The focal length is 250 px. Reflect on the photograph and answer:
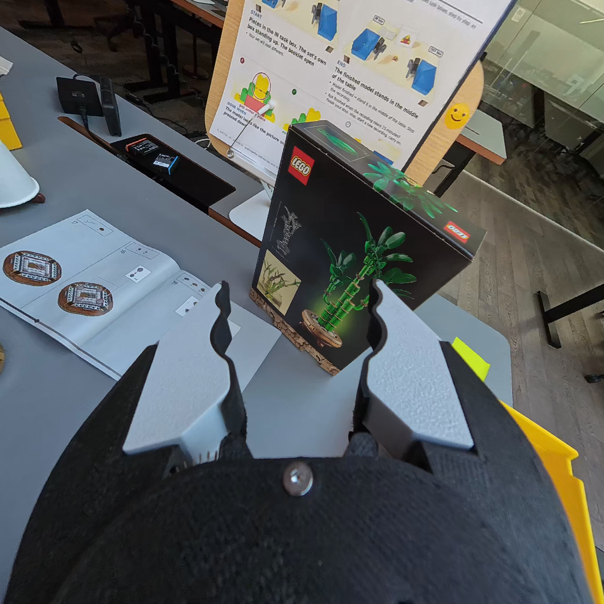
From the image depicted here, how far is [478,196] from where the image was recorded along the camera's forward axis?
3018 mm

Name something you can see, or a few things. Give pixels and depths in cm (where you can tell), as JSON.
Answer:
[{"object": "instruction board", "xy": [343, 65], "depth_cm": 31.0}, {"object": "black lego set box", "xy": [356, 248], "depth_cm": 24.4}, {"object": "yellow bin", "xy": [562, 490]}]

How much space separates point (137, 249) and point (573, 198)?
20.360 ft

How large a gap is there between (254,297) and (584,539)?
0.48m

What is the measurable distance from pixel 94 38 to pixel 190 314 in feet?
11.88

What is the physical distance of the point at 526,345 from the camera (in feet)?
5.59

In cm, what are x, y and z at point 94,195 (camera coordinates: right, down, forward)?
(-36.4, -18.6, 44.4)

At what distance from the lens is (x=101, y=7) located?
2.67 meters

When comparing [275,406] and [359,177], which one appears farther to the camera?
[275,406]

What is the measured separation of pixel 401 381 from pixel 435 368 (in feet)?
0.04

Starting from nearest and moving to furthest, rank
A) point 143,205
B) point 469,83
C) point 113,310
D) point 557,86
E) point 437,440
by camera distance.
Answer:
1. point 437,440
2. point 469,83
3. point 113,310
4. point 143,205
5. point 557,86

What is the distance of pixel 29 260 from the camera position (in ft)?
1.15

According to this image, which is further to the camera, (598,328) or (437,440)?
(598,328)

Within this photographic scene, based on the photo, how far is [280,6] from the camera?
30.8cm

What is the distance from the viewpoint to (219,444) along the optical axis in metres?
0.07

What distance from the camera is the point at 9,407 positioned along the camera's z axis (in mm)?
264

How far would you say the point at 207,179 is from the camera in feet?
1.83

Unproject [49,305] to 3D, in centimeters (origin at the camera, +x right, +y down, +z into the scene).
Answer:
(-32.0, 0.5, 32.1)
